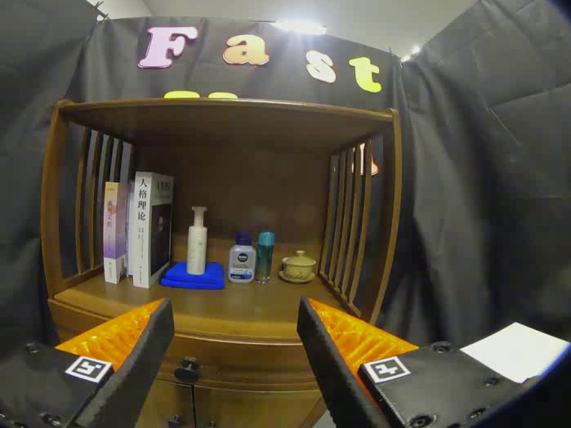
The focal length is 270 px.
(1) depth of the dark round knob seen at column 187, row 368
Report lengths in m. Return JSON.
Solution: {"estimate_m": 0.313}
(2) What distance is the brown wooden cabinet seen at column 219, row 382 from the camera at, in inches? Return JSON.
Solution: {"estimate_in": 13.6}
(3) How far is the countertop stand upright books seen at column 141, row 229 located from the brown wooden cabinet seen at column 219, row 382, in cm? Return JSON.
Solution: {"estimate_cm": 35.6}
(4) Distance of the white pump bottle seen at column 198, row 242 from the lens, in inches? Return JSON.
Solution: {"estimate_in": 22.5}
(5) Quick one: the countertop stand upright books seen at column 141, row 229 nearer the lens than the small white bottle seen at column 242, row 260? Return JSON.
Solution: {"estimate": true}
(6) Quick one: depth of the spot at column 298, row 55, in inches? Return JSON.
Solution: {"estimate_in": 41.2}
